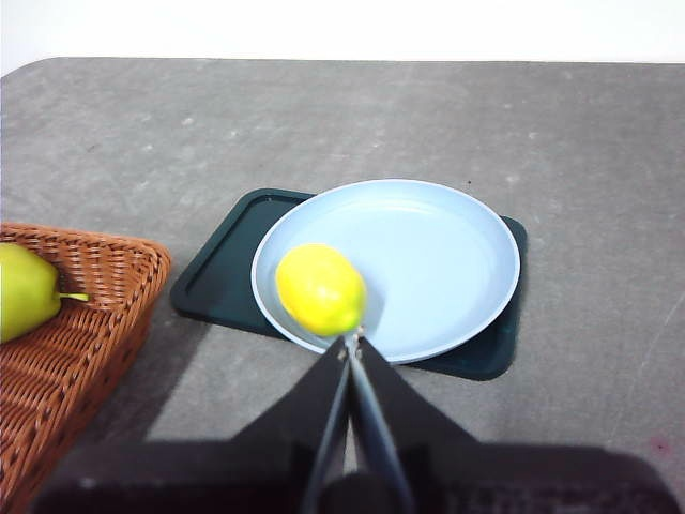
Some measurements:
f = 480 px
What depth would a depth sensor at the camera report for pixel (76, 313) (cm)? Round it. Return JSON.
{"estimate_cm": 38}
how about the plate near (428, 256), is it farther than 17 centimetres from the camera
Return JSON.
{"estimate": true}
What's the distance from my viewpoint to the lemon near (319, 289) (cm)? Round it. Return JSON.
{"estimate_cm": 31}
